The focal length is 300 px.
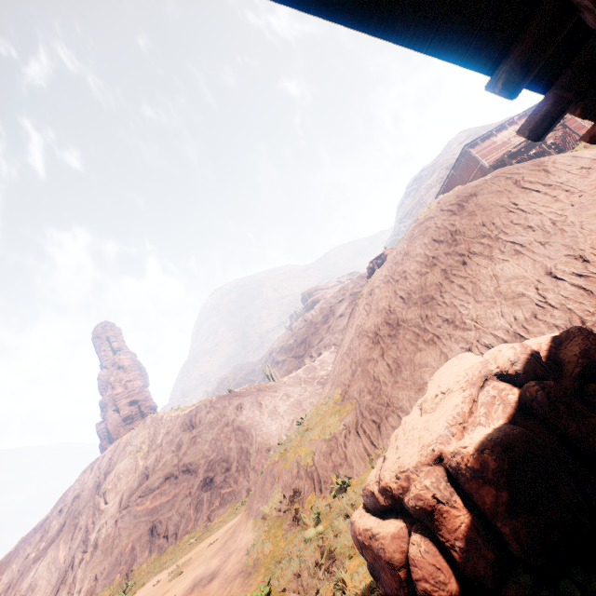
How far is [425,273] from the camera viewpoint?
46.4 ft

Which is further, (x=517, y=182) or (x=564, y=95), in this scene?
(x=517, y=182)

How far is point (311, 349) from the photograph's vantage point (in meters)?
56.4

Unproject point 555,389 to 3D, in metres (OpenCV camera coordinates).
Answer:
(3.37, 1.20, 3.90)

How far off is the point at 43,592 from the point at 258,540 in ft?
115

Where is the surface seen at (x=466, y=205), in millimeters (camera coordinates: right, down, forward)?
(7606, -4193, 13484)

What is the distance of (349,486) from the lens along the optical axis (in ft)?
33.3

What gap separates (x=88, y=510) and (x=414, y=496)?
128 ft

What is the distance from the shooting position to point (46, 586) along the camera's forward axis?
1122 inches

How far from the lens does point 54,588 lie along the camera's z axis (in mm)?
23875

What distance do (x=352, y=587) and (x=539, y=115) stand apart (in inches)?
265

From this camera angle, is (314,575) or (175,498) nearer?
(314,575)

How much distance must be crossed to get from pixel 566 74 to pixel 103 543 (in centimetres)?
3499

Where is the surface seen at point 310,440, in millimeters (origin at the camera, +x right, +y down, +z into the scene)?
(544, 6191, 12906)

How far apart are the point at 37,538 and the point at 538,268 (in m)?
57.9

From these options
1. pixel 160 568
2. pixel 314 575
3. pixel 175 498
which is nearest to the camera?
pixel 314 575

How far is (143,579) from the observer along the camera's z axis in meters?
17.7

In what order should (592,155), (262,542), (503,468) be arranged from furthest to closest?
(592,155)
(262,542)
(503,468)

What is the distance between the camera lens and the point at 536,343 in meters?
5.22

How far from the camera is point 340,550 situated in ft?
20.9

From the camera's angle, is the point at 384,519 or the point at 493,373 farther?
the point at 493,373

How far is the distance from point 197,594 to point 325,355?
40.0 metres

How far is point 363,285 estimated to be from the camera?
57031mm
